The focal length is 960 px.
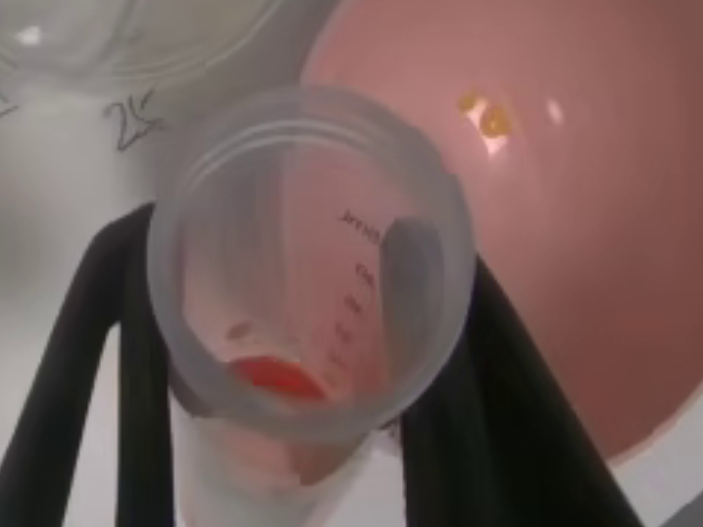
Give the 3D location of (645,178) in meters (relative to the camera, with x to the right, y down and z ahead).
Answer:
(0.086, -0.025, 0.302)

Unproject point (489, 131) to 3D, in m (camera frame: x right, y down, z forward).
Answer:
(0.041, -0.041, 0.308)

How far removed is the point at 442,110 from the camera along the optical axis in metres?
0.301

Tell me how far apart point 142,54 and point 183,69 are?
13 mm

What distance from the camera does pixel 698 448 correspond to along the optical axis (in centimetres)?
38.7

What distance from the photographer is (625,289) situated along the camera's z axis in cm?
30.3

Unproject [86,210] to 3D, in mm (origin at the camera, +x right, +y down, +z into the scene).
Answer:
(-75, -15, 263)

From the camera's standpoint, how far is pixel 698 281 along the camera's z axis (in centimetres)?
29.1

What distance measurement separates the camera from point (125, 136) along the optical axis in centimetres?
26.7

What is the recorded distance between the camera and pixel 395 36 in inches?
10.76

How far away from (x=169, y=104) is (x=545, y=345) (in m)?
0.136

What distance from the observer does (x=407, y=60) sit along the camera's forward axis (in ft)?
0.937

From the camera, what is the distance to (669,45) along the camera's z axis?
0.925 feet

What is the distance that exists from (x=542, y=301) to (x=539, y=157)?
4.5cm

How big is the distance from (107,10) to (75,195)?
0.052 m

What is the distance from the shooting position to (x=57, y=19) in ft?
0.830
